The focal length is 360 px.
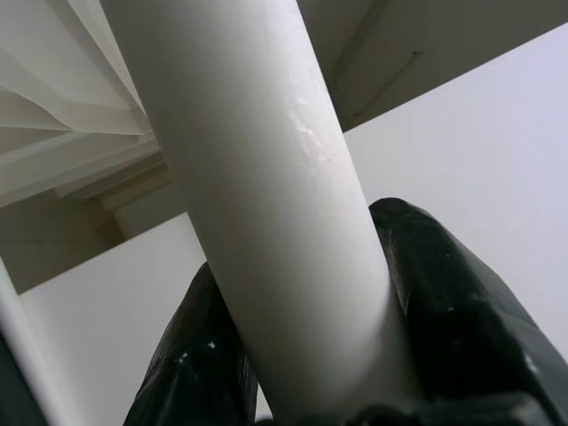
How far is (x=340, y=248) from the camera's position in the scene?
2.34 inches

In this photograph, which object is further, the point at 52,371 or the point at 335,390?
the point at 52,371

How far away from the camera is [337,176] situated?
0.202 feet

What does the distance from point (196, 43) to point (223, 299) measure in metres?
0.04

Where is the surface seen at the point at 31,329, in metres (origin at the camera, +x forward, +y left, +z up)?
(0.533, 0.375, -0.180)

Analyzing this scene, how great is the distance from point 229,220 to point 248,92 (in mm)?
21

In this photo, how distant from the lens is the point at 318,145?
0.06 metres

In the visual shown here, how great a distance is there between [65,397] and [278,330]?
2.051 feet

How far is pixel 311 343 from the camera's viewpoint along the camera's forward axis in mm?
60

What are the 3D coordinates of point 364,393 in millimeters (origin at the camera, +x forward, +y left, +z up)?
(60, -14, -31)

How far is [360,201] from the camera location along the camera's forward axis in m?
0.07

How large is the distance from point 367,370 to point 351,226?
2.4 cm

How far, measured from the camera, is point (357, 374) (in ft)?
0.20

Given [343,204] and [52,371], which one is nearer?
[343,204]

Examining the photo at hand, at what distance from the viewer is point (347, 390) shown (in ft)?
0.20

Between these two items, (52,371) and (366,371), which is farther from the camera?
(52,371)

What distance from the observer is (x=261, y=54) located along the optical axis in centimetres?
5.7

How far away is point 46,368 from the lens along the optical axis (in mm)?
530

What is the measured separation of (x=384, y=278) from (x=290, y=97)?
0.116ft

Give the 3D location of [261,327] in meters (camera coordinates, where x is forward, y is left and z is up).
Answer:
(0.062, 0.004, -0.020)
